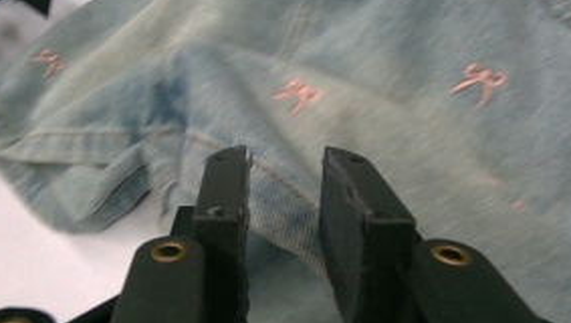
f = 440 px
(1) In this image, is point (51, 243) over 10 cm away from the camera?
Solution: yep
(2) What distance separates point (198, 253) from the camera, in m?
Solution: approx. 0.067 m
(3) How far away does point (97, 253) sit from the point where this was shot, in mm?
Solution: approx. 206 mm
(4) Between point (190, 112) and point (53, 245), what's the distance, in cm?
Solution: approx. 10.7 cm
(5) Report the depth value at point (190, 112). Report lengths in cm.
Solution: approx. 17.7 cm
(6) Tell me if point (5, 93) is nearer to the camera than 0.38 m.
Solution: yep
